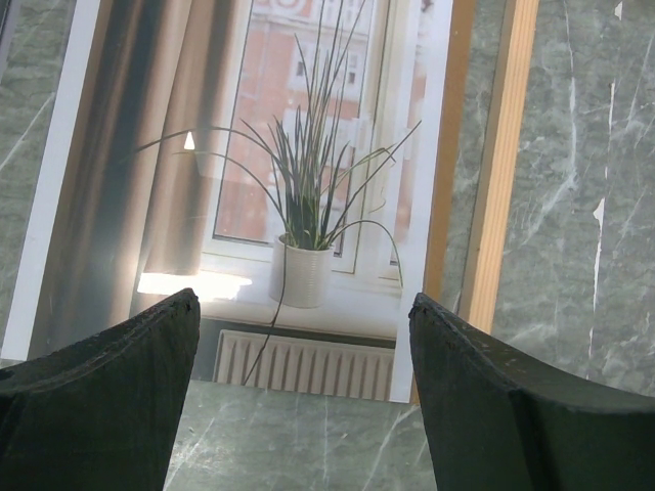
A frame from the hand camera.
Question: distance camera the point at x=625, y=249
(in cm) Roughly is fine.
Answer: 39

Question: distance camera the point at x=401, y=139
(in cm) Roughly is fine.
Answer: 36

Question: distance camera the point at x=164, y=347
(in cm) Roughly is fine.
Answer: 11

Question: distance camera the point at x=437, y=189
(in cm) Roughly is fine.
Answer: 36

Question: distance camera the point at x=75, y=318
(in cm) Roughly is fine.
Answer: 32

Question: distance camera the point at x=602, y=205
(in cm) Roughly is fine.
Answer: 39

Question: For this image, determine the depth of the point at x=386, y=98. (in cm) Roughly is fine.
Answer: 37

Question: What distance separates the point at x=602, y=205 from the point at x=164, y=347 (cm)? Roughly is fine.
Answer: 41

